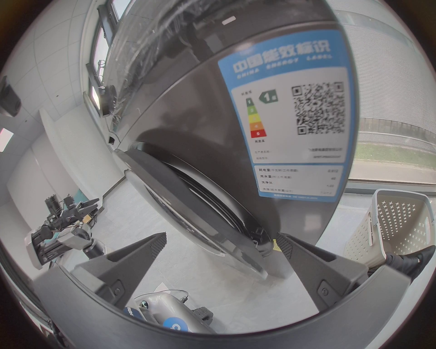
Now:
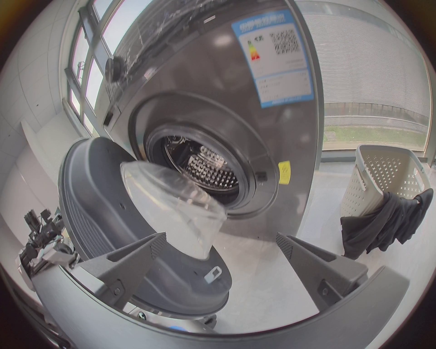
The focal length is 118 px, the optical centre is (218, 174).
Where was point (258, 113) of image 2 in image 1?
[255, 198]
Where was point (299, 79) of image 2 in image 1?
[323, 178]
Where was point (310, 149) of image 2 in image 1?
[312, 239]
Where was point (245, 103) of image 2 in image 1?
[239, 185]
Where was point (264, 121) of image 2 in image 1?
[261, 207]
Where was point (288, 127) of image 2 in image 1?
[289, 219]
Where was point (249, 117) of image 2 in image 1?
[244, 198]
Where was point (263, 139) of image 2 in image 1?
[259, 219]
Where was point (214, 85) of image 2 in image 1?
[201, 156]
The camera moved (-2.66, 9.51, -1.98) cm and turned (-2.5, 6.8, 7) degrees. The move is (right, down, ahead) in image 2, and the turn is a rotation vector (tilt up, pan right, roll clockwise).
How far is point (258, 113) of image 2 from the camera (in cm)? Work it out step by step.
Same point in image 1: (255, 198)
Lens distortion: too large to triangulate
Depth by eye ≈ 13.8 cm
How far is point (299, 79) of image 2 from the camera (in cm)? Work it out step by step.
Same point in image 1: (323, 178)
Lens distortion: too large to triangulate
Depth by eye ≈ 9.0 cm
